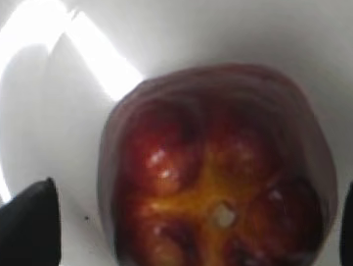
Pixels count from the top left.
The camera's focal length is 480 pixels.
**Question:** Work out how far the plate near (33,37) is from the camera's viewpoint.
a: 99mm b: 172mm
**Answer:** b: 172mm

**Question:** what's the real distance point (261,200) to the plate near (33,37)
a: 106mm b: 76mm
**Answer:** a: 106mm

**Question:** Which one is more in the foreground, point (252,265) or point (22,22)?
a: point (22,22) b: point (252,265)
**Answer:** b: point (252,265)

